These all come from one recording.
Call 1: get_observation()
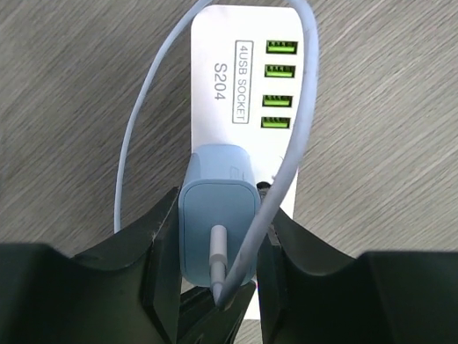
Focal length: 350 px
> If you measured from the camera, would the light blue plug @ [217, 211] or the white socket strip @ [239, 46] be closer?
The light blue plug.
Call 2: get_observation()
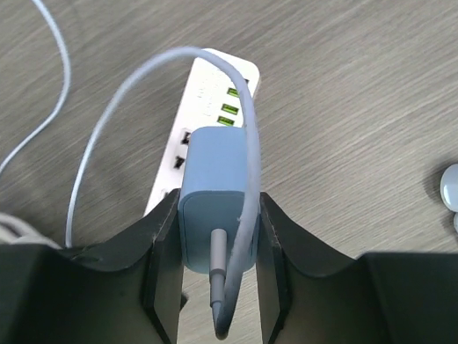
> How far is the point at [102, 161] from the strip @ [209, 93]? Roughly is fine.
Approx. 12 cm.
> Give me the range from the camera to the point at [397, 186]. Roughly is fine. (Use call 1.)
Approx. 20 cm.
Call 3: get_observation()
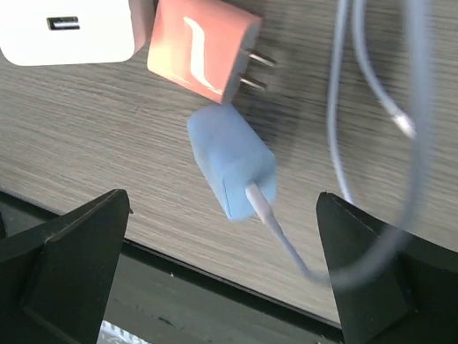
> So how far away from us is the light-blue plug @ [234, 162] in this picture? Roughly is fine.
Approx. 15 cm.
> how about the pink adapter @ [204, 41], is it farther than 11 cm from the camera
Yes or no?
Yes.
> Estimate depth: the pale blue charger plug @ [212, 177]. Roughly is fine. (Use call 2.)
Approx. 13 cm.
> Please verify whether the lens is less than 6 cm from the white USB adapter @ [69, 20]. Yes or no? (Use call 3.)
No.
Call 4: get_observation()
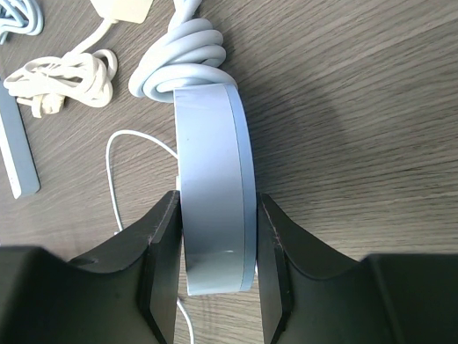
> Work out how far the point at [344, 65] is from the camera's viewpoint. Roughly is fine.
Approx. 16 cm.
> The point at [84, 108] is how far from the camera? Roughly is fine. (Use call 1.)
Approx. 19 cm.
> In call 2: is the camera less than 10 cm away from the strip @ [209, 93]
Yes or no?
No.
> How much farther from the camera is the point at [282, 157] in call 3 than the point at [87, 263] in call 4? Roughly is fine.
12 cm.
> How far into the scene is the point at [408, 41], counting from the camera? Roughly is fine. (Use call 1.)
Approx. 18 cm.
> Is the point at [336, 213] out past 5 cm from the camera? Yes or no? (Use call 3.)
Yes.
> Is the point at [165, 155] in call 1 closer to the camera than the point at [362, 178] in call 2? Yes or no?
Yes.
